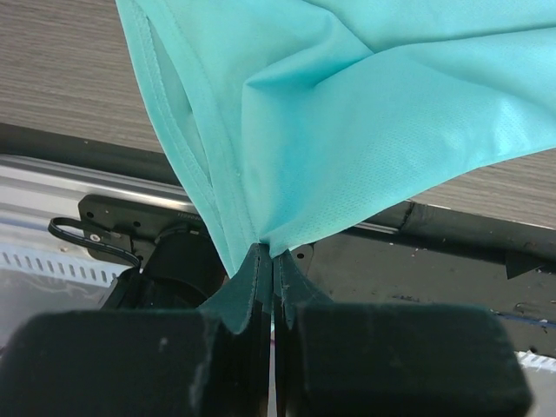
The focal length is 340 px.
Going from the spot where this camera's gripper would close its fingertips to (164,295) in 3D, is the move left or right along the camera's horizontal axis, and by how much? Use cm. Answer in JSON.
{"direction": "left", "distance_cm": 6.2}

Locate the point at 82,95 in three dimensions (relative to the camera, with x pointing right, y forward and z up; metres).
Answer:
(-0.135, 0.231, 0.079)

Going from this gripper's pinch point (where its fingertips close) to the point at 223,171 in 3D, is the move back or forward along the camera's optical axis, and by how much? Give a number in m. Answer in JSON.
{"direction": "forward", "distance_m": 0.066}

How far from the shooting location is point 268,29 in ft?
0.627

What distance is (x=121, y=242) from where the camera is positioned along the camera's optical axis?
30.9 cm

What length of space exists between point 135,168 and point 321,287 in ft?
0.634

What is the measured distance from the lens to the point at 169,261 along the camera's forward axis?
250 mm

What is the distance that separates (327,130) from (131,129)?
14.9cm

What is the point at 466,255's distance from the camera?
28.6cm

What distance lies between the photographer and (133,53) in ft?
0.661

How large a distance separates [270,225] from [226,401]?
118 millimetres

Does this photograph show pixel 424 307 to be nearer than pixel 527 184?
Yes

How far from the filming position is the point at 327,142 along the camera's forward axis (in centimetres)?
16.6

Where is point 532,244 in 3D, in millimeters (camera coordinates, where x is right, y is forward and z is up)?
(209, 278, -28)

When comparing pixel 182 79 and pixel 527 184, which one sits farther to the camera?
pixel 527 184

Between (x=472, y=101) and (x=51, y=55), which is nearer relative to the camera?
(x=472, y=101)

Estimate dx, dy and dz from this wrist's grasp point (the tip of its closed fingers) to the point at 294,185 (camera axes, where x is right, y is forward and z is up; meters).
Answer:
(0.011, 0.015, 0.030)

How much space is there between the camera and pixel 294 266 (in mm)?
111

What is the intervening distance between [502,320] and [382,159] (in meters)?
0.274

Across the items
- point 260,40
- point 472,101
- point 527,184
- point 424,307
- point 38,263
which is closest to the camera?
point 424,307

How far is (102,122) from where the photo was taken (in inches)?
9.52

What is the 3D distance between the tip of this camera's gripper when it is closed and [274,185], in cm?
3.6

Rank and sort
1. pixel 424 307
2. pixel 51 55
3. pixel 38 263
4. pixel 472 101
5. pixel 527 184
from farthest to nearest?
pixel 38 263
pixel 527 184
pixel 51 55
pixel 472 101
pixel 424 307

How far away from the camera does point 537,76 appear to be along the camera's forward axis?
18.5cm

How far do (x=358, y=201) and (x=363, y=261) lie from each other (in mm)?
167

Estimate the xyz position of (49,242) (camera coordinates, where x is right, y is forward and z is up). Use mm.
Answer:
(-213, 314, -30)
